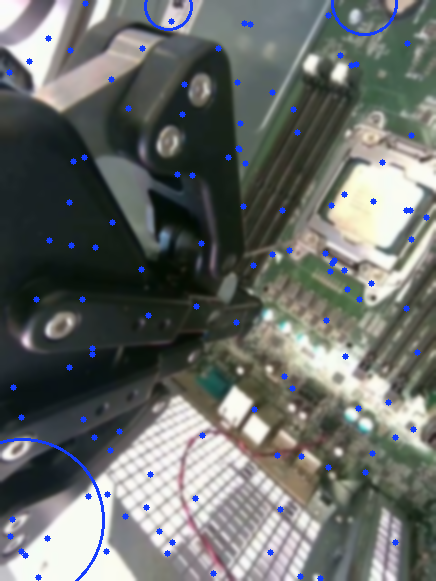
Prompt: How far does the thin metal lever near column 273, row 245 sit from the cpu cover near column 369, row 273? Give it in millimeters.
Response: 64 mm.

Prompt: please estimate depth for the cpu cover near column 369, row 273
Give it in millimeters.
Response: 215 mm.

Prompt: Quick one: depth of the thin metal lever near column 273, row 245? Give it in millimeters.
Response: 245 mm.

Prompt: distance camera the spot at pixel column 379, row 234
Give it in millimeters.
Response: 210 mm.

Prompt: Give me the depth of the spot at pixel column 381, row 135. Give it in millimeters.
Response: 213 mm.

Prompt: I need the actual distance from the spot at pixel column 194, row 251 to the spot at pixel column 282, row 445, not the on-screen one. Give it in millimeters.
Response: 170 mm.

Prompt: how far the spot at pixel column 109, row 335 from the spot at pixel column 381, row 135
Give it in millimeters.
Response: 208 mm.

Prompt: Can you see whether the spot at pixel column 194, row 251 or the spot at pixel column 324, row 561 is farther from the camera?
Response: The spot at pixel column 324, row 561.

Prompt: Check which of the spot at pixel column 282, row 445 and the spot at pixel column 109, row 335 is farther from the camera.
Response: The spot at pixel column 282, row 445.

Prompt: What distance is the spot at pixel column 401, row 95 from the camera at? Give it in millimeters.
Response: 212 mm.

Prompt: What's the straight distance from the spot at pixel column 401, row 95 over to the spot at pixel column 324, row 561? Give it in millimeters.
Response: 257 mm.

